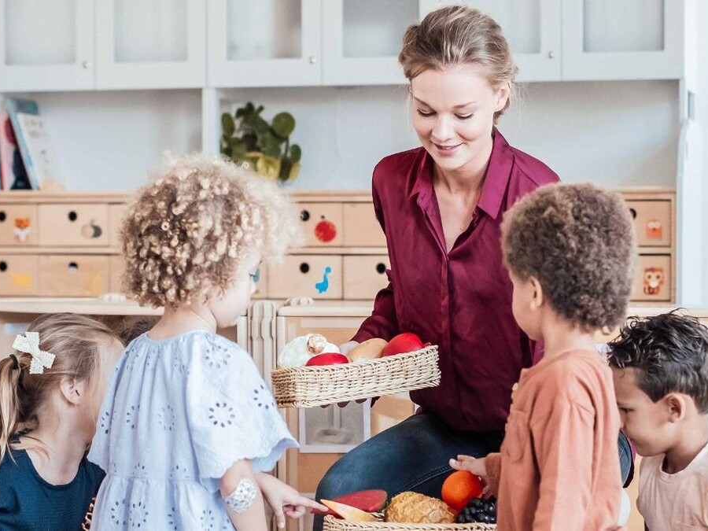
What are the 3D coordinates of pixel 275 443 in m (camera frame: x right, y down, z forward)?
(-0.12, 0.26, 1.54)

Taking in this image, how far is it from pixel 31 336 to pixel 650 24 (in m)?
2.55

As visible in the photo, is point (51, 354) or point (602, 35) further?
point (602, 35)

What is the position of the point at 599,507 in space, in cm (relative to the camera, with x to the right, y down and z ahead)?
(33, 32, 138)

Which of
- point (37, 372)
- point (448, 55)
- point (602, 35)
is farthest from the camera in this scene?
point (602, 35)

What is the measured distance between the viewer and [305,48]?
3857 mm

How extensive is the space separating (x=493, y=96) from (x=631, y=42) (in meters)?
2.12

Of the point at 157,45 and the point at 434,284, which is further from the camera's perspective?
the point at 157,45

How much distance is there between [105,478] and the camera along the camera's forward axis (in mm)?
1612

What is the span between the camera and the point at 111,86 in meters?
4.02

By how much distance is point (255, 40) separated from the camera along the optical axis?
396 cm

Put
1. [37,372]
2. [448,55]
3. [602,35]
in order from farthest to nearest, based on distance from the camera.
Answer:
1. [602,35]
2. [37,372]
3. [448,55]

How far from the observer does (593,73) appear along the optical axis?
3659 mm

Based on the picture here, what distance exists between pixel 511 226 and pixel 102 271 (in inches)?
107

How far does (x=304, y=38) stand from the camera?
3852 millimetres

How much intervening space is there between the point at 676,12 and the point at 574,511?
2699 mm

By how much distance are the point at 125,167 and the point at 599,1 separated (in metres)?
2.04

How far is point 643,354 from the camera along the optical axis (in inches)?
69.0

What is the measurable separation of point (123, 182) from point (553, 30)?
6.18 feet

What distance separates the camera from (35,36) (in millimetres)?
4117

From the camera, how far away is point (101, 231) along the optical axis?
13.0ft

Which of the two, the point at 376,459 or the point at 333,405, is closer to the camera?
the point at 376,459

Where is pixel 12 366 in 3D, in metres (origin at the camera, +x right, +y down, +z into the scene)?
(-0.68, 0.20, 2.05)
